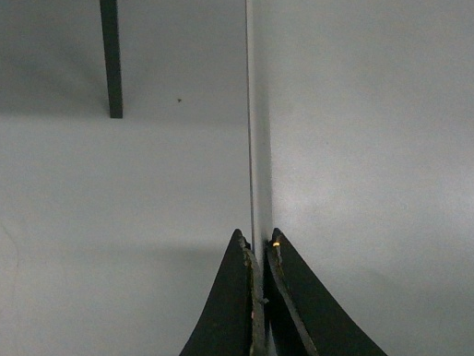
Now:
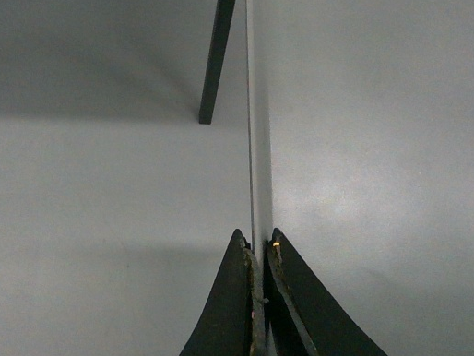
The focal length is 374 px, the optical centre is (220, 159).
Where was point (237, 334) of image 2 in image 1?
on the gripper
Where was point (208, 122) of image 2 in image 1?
[120, 116]
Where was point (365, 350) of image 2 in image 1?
on the gripper
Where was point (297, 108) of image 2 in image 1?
moved
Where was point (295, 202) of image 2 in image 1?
moved
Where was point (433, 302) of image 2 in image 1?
moved
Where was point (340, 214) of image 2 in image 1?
moved
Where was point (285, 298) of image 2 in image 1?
on the gripper
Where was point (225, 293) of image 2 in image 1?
on the gripper
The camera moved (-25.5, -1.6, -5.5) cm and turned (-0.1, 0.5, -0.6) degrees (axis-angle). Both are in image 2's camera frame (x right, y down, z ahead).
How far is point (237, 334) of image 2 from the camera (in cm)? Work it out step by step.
Match in image 1: it moves with the camera, so can't triangulate
Depth by eye: about 6.7 cm
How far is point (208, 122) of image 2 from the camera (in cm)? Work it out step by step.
Match in image 1: (120, 116)
Lens distortion: small
Corrected for the turn = (120, 116) rotated by (0.1, -0.5, 0.6) degrees = (117, 114)
Disparity in x = 117 - 208 = -91 px
Pixels from centre = 117 - 220 = -103 px
Depth = (focal length * move right - pixels from centre * move ahead) / disparity = (374 * (-25.5) - (-103) * (-5.5)) / (-91) = (-9537 - 566.5) / (-91) = -10103.5 / (-91) = 111.0 cm
